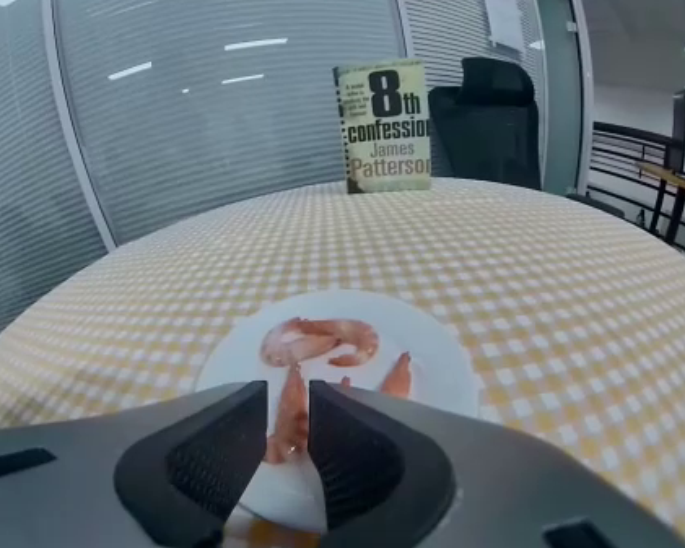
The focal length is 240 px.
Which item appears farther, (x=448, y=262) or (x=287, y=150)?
(x=287, y=150)

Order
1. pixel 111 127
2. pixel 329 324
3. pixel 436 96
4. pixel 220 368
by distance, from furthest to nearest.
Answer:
pixel 436 96
pixel 111 127
pixel 329 324
pixel 220 368

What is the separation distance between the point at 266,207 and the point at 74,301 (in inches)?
15.56

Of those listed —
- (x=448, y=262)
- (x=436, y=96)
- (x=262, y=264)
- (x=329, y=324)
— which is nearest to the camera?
(x=329, y=324)

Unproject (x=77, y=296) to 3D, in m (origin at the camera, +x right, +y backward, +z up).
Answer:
(-0.376, -0.227, -0.039)

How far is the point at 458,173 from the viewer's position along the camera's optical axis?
866mm

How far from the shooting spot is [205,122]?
53.6 cm

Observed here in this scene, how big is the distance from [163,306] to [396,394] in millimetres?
225

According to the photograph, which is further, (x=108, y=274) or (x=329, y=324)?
(x=108, y=274)

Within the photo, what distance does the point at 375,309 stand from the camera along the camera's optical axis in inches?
7.00

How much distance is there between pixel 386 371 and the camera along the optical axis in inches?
5.36

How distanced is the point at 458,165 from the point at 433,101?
24.1cm

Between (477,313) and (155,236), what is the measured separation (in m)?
0.557

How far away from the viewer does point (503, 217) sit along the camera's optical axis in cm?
33.7

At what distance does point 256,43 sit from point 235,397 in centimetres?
82.5

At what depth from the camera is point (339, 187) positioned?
57.7cm

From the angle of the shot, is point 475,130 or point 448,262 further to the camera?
point 475,130

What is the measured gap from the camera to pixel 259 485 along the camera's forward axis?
8.5 centimetres

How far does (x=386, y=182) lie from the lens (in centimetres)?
48.9

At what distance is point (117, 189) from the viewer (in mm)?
490

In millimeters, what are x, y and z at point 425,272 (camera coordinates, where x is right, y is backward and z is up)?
(77, -230, 1)

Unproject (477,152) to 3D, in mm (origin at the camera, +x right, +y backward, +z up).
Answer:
(513, -833, 433)

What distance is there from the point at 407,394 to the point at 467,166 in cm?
96.0
